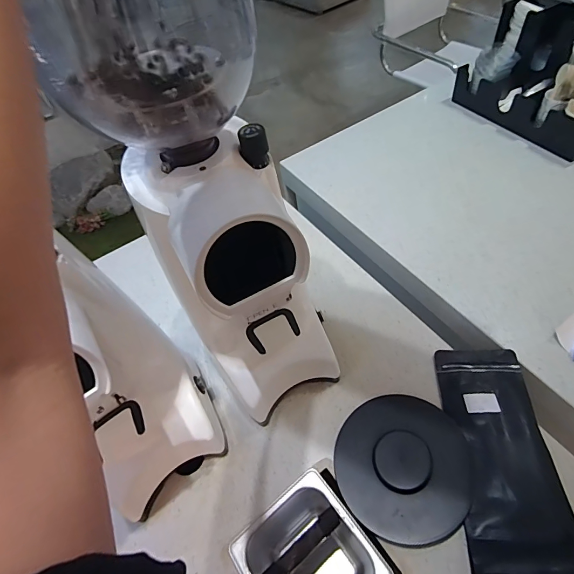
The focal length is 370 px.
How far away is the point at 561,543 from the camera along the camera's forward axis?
0.445 metres

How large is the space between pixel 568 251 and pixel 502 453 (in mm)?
446

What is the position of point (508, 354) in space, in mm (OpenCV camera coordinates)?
(376, 113, 610)

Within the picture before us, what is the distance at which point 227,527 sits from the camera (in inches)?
21.62

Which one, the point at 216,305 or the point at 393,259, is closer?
the point at 216,305

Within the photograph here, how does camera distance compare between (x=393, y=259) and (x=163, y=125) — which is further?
(x=393, y=259)

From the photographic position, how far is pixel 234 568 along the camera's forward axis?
520 millimetres

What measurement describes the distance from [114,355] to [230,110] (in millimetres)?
311

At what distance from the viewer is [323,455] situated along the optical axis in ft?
1.904

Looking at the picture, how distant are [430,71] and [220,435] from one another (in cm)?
149.3

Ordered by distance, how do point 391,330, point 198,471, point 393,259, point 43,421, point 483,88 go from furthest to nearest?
1. point 483,88
2. point 393,259
3. point 391,330
4. point 198,471
5. point 43,421

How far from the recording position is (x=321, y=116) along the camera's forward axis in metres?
2.350

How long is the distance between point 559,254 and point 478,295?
19.5cm

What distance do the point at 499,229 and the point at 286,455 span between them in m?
0.625

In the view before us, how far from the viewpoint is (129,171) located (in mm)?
412

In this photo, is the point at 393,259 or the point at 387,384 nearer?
the point at 387,384

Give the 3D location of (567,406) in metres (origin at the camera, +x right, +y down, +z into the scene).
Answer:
(0.446, 0.189, 0.570)

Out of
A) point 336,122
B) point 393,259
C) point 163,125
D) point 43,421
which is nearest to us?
point 43,421

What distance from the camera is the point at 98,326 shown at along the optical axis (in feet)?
1.404

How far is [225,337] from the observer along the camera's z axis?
616 millimetres

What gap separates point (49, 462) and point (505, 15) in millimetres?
1294

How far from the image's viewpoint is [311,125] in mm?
2328

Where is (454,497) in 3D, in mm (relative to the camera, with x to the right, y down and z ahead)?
(232, 289, 507)
